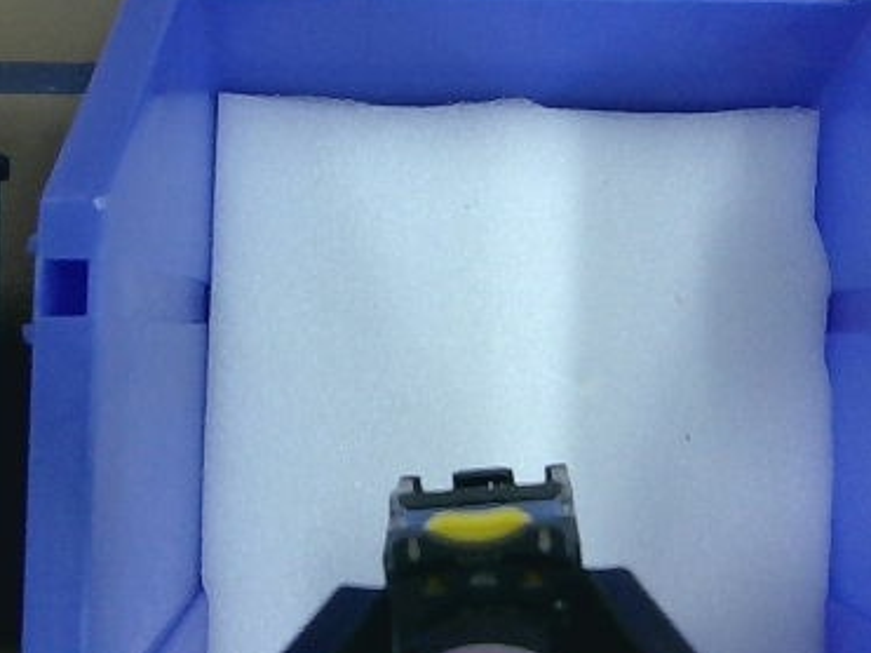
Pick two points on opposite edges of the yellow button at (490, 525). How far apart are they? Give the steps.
Real size ≈ 1.4 cm
Endpoints: (428, 529), (529, 523)
Size in pixels = √((529 - 428)² + (529 - 523)²) = 101 px
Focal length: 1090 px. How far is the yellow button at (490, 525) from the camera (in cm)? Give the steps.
Depth = focal length · real size / size in pixels = 1090 · 1.4 / 101 = 15.1 cm
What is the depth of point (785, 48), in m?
0.289
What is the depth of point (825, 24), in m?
0.281
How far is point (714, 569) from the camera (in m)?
0.297
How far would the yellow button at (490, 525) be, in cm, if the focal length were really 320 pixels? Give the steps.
Depth = focal length · real size / size in pixels = 320 · 1.4 / 101 = 4.4 cm
